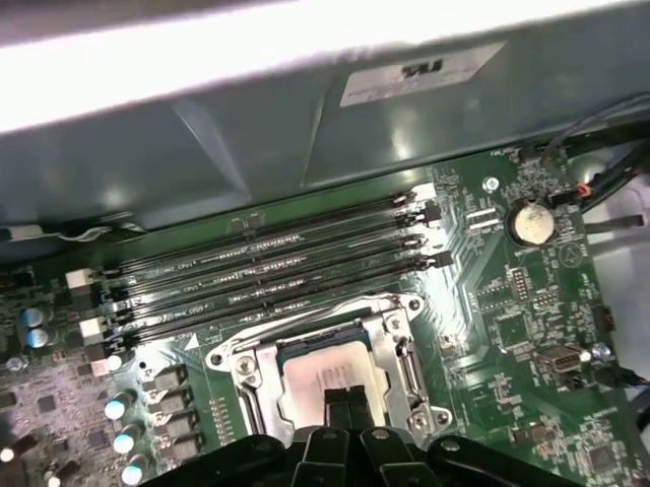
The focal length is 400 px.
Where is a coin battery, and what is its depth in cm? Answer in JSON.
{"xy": [528, 222], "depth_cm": 19.1}
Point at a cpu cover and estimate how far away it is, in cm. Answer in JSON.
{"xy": [403, 350], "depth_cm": 18.3}
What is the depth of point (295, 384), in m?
0.177
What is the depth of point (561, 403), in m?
0.198
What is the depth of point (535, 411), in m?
0.196
